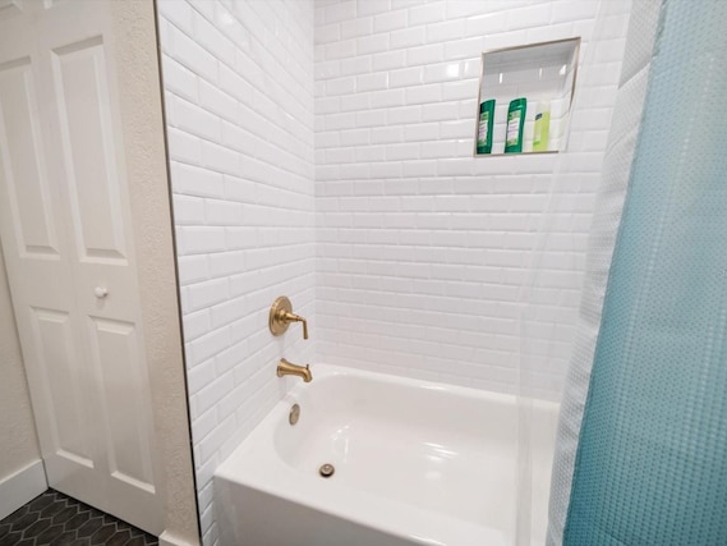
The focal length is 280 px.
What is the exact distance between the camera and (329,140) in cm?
134

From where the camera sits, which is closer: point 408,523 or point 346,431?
point 408,523

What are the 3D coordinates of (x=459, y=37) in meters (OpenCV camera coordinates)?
(0.38, -0.94, 1.13)

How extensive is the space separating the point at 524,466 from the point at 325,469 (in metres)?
0.84

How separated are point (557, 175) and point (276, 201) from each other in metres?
0.88

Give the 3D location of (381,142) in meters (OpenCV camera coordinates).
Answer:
(0.08, -0.59, 1.28)

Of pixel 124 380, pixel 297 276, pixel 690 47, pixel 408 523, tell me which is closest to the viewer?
pixel 690 47

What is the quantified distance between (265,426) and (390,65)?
155 centimetres

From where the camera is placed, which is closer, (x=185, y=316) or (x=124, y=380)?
(x=185, y=316)

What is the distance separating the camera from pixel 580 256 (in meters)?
0.60

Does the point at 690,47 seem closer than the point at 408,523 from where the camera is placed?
Yes

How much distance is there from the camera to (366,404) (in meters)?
1.46

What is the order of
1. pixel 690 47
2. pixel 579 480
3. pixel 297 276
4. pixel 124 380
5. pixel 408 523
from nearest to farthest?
pixel 690 47 < pixel 579 480 < pixel 408 523 < pixel 124 380 < pixel 297 276

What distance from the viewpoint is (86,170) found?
0.81 metres

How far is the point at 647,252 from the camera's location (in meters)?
0.37

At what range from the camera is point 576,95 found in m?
0.57

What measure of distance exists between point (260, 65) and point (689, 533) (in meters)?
1.38

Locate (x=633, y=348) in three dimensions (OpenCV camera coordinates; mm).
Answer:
(354, 99, 381)

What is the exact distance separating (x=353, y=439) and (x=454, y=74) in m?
1.70

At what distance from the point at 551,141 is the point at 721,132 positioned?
0.94 m

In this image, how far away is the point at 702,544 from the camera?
35cm

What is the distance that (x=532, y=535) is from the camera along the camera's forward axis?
0.66 metres

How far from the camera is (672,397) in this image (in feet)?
1.19
